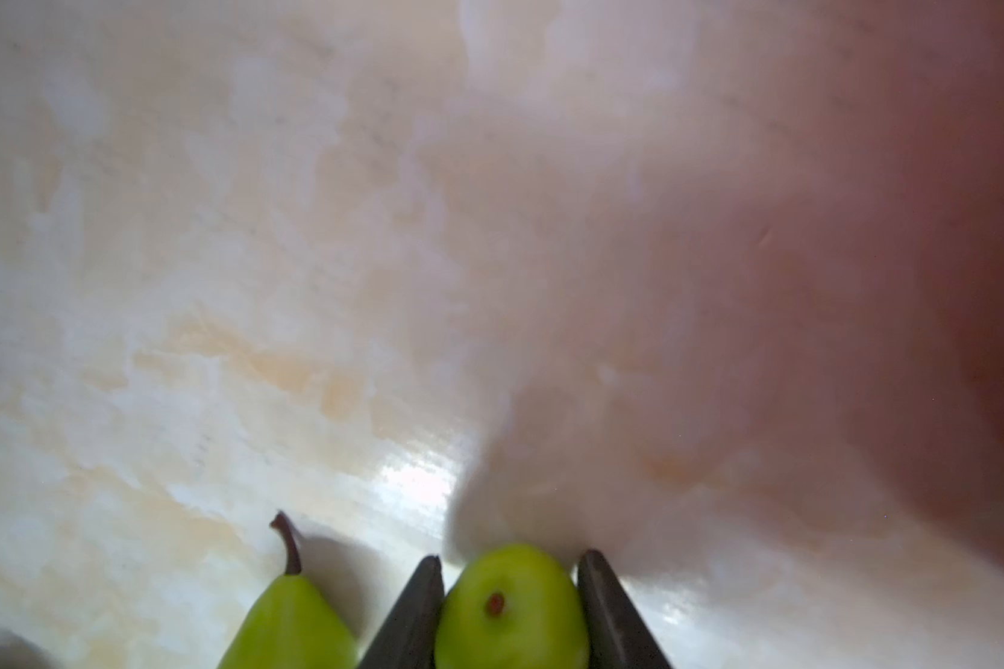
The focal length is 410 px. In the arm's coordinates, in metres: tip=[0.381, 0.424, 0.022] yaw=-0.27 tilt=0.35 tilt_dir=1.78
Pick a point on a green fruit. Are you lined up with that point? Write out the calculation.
Green fruit: pixel (513, 630)
Spot straight below the gripper: (509, 576)
Error right in the image ≈ 0.003 m
Error up in the image ≈ 0.003 m
Image right, in the arm's axes = (cos(yaw), sin(yaw)) = (cos(-0.27), sin(-0.27)) = (0.964, -0.267)
Image up, in the arm's axes = (-sin(yaw), cos(yaw)) = (0.267, 0.964)
Move = error right * image right + error up * image up = 0.003 * (0.964, -0.267) + 0.003 * (0.267, 0.964) = (0.004, 0.002) m
Target = tip + move = (0.381, 0.424) + (0.004, 0.002) = (0.385, 0.426) m
Length of the move = sqrt(0.004^2 + 0.002^2) = 0.004 m
Lined up (within 0.02 m)? 0.004 < 0.02, so yes
